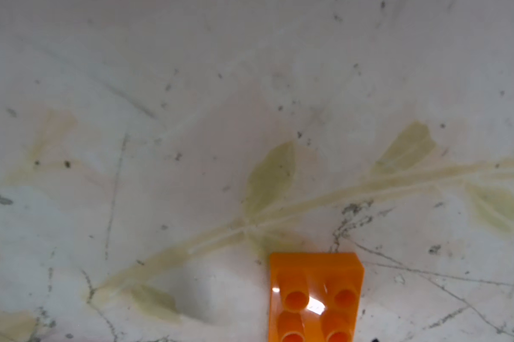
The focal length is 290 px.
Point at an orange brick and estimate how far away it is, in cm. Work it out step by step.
Position in the image: (313, 281)
Edge pixels: (268, 335), (352, 337)
Span in the image = sqrt((352 - 268)**2 + (337 - 335)**2) = 84 px
Real span ~ 3.0 cm
Distance from the camera = focal length * real span / span in the image = 290 * 3.0 / 84 = 10.4 cm
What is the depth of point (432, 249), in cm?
10.8
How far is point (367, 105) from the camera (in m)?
0.087
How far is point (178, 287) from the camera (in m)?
0.102
